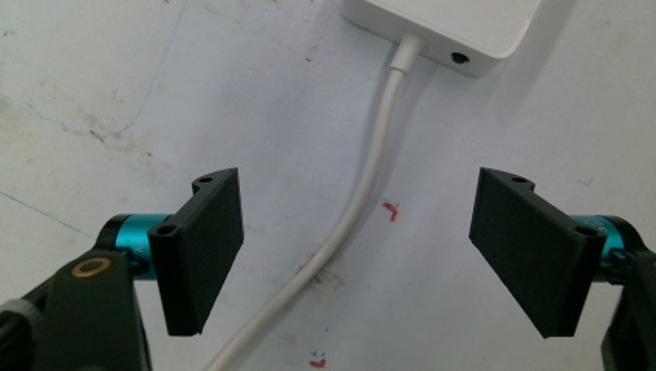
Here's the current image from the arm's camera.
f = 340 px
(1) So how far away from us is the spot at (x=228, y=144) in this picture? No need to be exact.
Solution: About 19cm.
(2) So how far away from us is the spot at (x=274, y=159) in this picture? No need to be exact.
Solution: About 19cm.
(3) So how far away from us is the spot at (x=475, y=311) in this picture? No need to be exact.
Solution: About 18cm.
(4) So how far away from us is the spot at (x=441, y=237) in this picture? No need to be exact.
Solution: About 18cm.
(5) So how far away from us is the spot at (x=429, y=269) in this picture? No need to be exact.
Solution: About 18cm.
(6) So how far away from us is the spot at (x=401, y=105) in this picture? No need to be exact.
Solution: About 18cm.
